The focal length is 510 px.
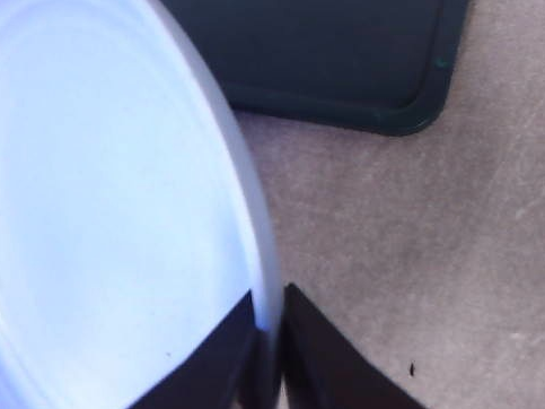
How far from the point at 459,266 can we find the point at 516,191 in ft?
0.149

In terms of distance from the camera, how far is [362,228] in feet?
0.870

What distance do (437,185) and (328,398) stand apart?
20.2 cm

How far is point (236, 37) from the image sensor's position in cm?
30.4

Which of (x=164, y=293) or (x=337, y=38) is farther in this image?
(x=337, y=38)

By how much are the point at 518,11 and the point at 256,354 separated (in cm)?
24.6

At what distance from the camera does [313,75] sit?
0.285 m

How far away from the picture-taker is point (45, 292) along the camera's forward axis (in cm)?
19.6

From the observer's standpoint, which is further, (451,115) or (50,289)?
(451,115)

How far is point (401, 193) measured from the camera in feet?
0.862

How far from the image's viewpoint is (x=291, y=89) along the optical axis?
0.942 ft

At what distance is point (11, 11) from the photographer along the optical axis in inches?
6.29

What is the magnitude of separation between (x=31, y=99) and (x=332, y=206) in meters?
0.156

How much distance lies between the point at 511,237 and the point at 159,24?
207 millimetres

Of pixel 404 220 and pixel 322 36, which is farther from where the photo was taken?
pixel 322 36

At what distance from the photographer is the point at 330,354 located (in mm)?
87

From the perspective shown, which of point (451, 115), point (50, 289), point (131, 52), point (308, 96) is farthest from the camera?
point (308, 96)

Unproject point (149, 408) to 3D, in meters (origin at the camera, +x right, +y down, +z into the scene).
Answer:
(-0.017, 0.028, 0.073)

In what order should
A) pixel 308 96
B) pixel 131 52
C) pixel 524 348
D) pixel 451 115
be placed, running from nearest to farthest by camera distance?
pixel 131 52 → pixel 524 348 → pixel 451 115 → pixel 308 96

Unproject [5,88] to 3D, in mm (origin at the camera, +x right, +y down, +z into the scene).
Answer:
(-95, -41, 180)

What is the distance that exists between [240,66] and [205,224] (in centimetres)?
18.5

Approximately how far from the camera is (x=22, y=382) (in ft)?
0.677

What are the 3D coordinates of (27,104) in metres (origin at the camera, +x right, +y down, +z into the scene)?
(-0.084, -0.035, 0.175)
